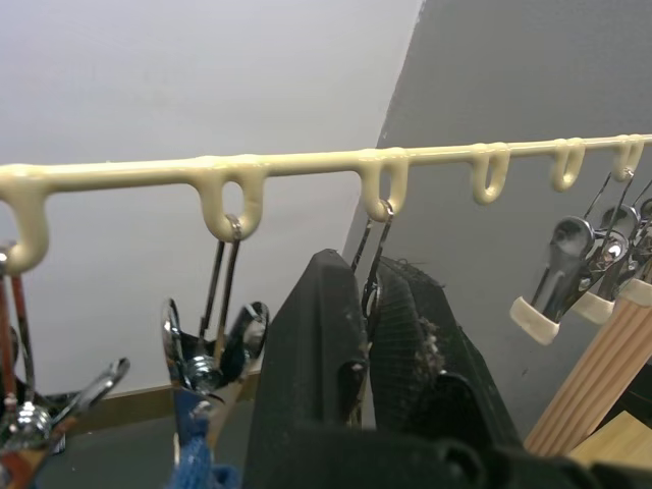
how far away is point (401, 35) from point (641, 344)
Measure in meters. 0.752 m
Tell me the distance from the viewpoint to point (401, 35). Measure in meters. 0.872 m
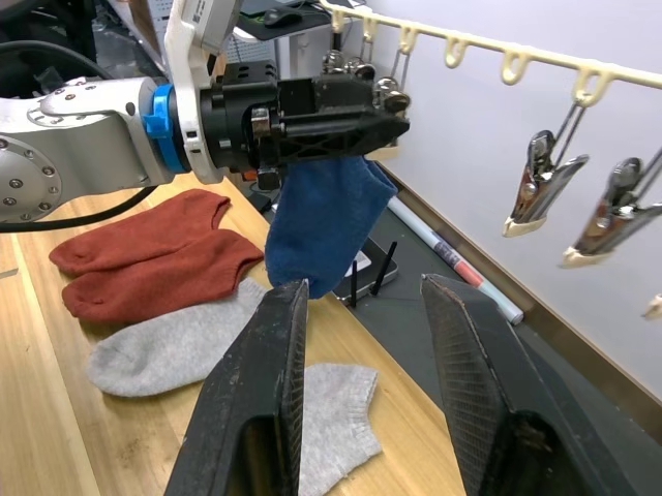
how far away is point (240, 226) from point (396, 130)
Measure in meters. 0.304 m
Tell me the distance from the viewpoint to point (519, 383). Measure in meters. 0.061 m
